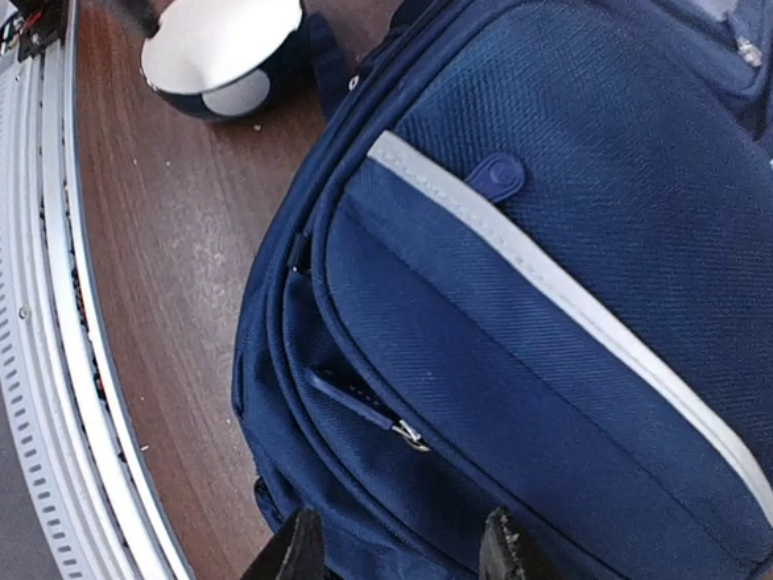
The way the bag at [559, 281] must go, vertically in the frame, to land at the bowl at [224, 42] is up.
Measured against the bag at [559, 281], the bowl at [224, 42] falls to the left in the image.
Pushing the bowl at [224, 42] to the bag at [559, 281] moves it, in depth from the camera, closer
